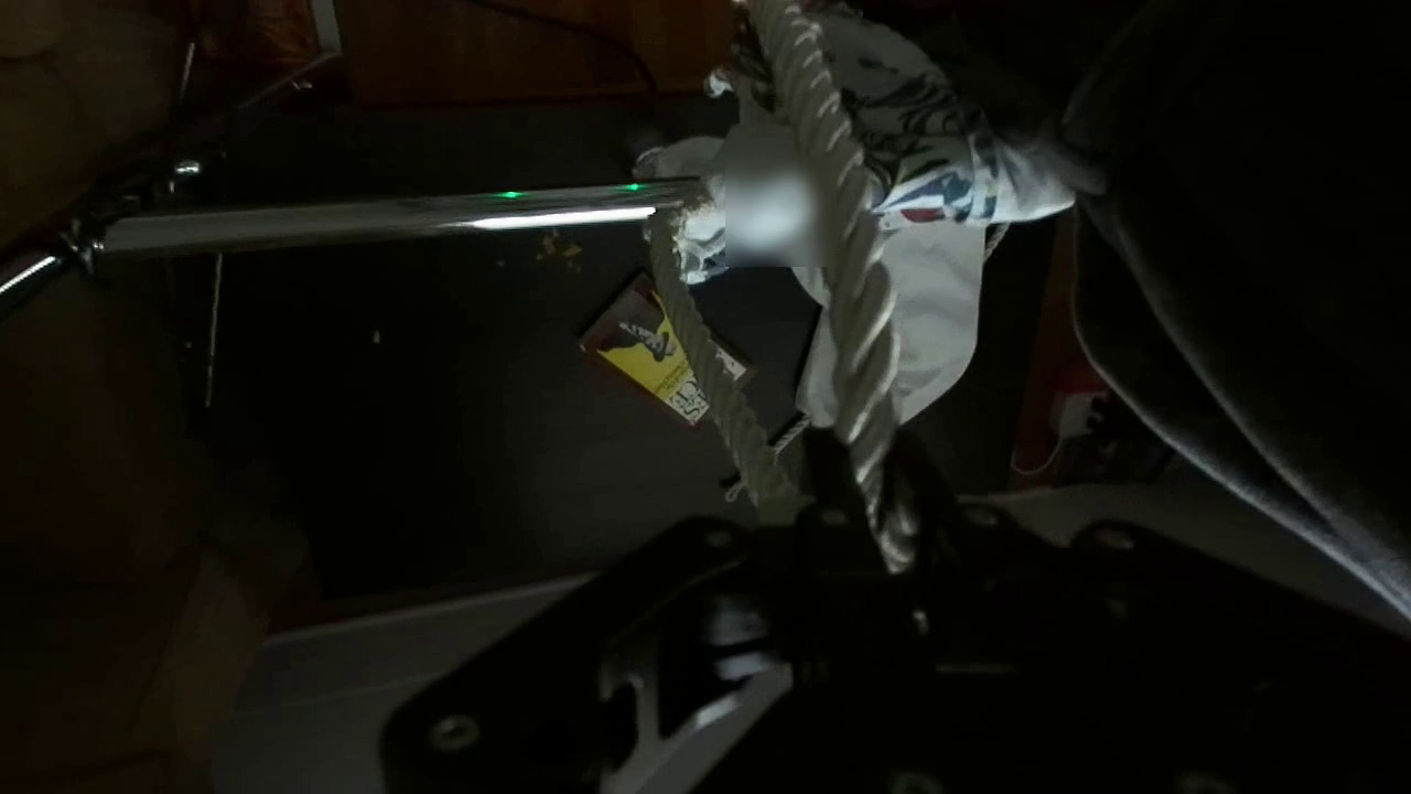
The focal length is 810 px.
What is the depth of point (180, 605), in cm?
89.9
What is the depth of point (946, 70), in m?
0.528
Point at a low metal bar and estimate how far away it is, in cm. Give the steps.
Pixel: (389, 218)
Edge pixels: (104, 238), (681, 201)
Size in pixels = √((681 − 104)² + (238 − 201)²) = 578 px
Physical size ≈ 26.4 cm
Depth = focal length × physical size ÷ size in pixels = 810 × 26.4 ÷ 578 = 37.0 cm
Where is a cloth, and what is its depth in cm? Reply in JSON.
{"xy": [957, 183], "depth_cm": 44.3}
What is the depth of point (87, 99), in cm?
78.2
